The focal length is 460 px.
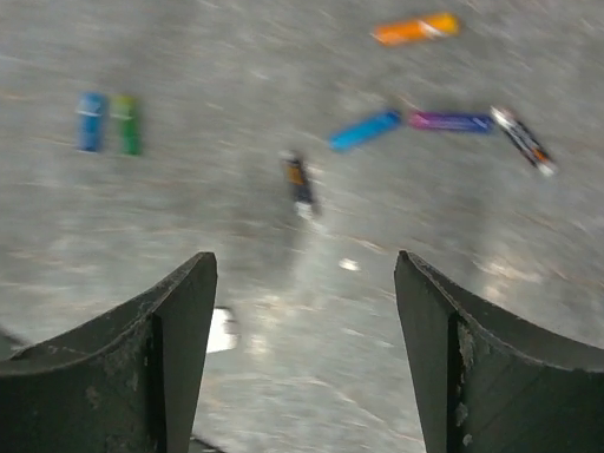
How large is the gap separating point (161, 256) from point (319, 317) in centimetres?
11.9

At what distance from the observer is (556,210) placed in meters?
0.243

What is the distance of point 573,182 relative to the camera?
0.787 feet

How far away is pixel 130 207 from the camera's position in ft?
1.080

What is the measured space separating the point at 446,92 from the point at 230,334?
0.662 ft

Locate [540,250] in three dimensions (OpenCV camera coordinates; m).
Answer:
(0.129, 0.013, 0.247)

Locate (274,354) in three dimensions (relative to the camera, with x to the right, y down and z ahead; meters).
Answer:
(-0.018, 0.082, 0.300)

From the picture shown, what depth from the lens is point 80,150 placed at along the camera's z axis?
0.340 meters

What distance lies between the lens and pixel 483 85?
25.1cm

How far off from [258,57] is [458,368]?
0.252 m

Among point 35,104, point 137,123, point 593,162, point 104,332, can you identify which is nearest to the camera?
point 104,332

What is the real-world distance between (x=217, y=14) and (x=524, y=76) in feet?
0.640

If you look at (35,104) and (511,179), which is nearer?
(511,179)

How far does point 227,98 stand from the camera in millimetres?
301

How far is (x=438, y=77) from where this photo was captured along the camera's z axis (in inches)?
10.19

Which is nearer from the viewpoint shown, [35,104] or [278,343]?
[278,343]

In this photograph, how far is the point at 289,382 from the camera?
29.8 cm

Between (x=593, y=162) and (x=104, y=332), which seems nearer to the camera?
(x=104, y=332)

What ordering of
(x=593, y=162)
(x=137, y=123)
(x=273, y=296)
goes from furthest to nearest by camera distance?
(x=137, y=123)
(x=273, y=296)
(x=593, y=162)

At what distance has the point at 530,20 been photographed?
0.242m

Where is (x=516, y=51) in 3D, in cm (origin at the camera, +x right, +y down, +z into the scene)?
(11.7, -9.6, 24.5)

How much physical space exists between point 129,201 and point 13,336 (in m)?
0.155

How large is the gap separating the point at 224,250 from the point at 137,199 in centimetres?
7.7
